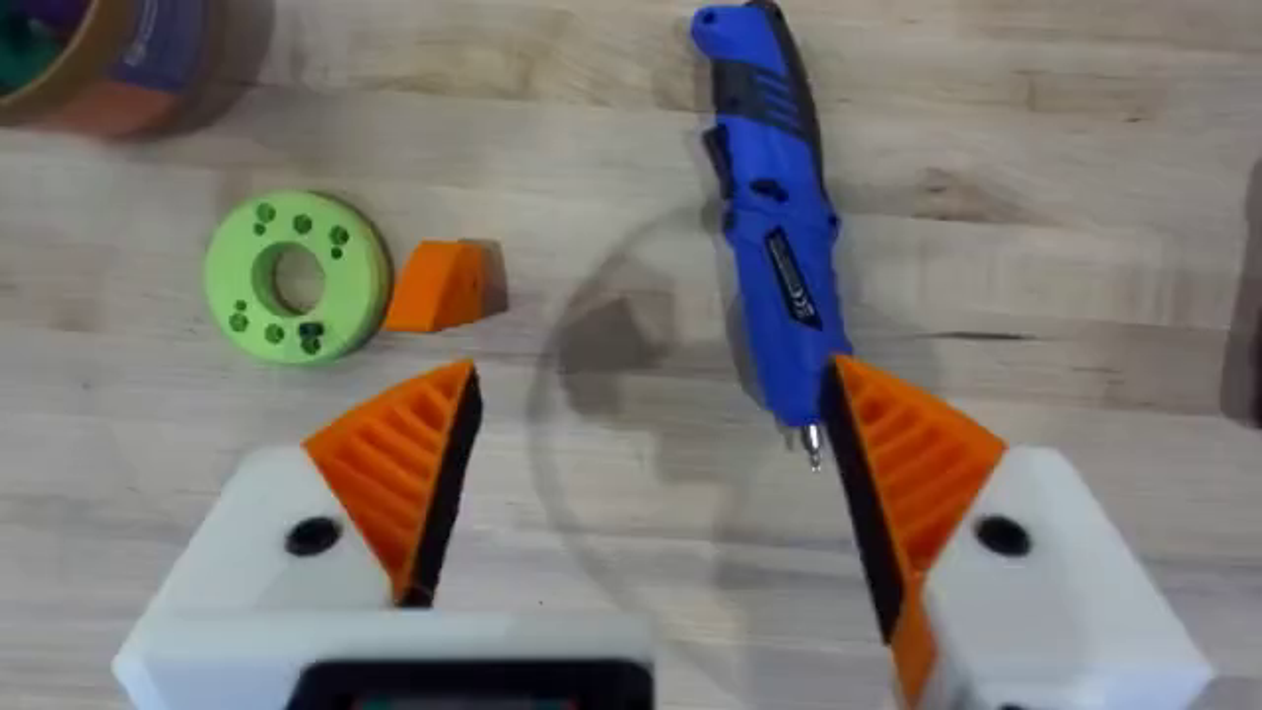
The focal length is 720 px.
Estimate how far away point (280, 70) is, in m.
0.373
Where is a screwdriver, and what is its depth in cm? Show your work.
Location: (775, 225)
Edges: (726, 239), (839, 222)
Apparent size = sqrt((839 - 726)**2 + (239 - 222)**2) = 114 px
Real size ~ 5.5 cm
Distance = focal length * real size / apparent size = 720 * 5.5 / 114 = 34.7 cm
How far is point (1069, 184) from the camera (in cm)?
36.8
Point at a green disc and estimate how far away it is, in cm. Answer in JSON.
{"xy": [296, 277], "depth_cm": 38.1}
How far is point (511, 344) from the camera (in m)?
0.383
